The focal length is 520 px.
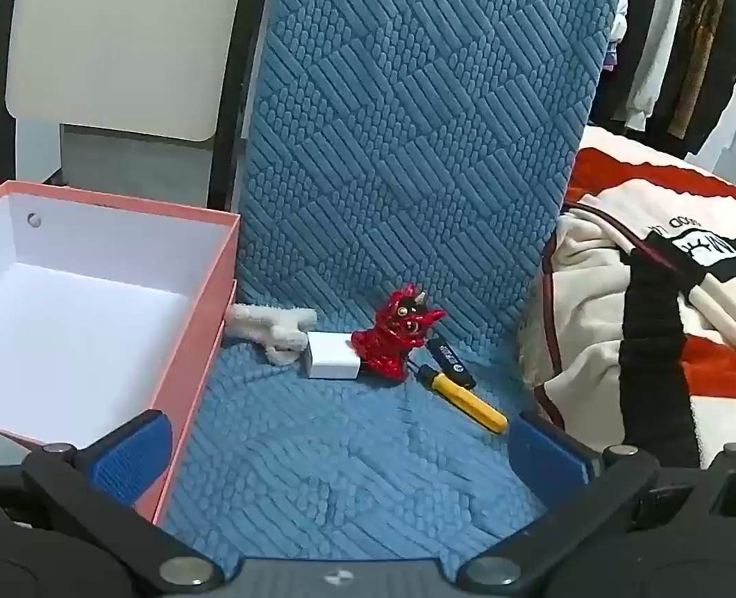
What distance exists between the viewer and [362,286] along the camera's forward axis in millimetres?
616

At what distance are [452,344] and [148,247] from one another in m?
0.381

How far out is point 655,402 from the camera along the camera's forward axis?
0.400 m

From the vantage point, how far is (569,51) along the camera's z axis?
48.7 centimetres

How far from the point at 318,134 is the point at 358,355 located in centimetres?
23.4

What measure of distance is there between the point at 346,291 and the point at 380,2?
0.326m

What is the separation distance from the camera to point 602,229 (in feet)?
1.882

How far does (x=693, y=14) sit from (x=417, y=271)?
5.002 ft

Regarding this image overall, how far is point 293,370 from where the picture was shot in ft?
1.789

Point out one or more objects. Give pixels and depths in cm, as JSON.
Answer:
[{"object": "black USB stick", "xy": [450, 360], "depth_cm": 60.9}, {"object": "red figurine", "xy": [396, 332], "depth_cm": 53.2}, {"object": "pink box", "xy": [176, 360], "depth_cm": 35.6}, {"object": "white charger", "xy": [332, 363], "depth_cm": 53.6}]

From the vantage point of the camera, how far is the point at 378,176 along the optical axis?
0.553 metres

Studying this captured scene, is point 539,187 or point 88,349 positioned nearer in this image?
point 88,349

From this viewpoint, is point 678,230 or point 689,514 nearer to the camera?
point 689,514

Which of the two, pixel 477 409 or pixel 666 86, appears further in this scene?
pixel 666 86

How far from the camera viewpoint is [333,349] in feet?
1.801

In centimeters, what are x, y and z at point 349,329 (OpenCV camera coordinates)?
(-2.2, 3.6, 62.1)

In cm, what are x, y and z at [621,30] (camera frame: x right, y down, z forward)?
(71.0, -73.9, 119.6)

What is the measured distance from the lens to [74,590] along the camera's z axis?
0.050 metres
